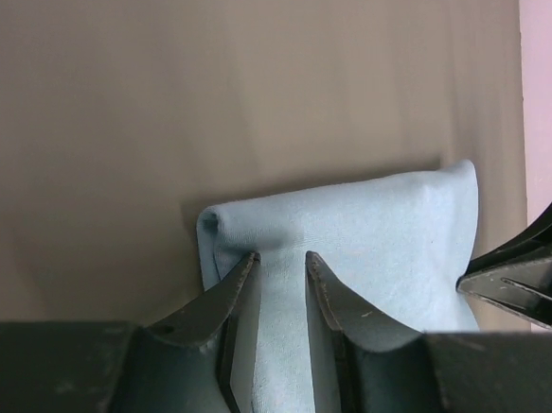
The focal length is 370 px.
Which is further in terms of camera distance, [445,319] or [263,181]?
[445,319]

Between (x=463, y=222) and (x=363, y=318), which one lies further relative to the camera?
(x=463, y=222)

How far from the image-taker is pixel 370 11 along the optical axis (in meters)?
0.217

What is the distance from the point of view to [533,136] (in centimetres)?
56.7

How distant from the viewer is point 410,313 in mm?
227

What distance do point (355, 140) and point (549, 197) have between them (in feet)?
1.760

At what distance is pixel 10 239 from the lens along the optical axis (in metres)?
0.096

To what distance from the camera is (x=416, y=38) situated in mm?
261

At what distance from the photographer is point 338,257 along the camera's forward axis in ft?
0.575

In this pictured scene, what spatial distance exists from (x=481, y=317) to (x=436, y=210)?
0.230m

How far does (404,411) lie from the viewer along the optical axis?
0.128 feet

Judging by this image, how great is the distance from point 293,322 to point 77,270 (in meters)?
0.089

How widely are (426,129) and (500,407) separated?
0.277 m

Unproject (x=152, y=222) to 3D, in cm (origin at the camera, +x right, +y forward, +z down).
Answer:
(-4.1, 12.4, 0.5)

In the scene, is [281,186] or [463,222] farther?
[463,222]

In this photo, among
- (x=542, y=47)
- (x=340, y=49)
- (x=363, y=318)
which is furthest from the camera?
(x=542, y=47)

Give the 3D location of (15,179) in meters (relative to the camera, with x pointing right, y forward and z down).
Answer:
(-0.068, 0.097, -0.007)

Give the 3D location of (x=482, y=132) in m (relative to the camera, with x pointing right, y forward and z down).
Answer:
(0.215, 0.382, -0.077)

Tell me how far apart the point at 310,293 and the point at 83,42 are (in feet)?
0.336

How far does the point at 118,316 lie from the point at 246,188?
0.068 m

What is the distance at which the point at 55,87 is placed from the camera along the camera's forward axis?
10.2 cm

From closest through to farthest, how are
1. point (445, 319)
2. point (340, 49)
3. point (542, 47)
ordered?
point (340, 49) → point (445, 319) → point (542, 47)

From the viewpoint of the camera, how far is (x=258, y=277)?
0.455 feet
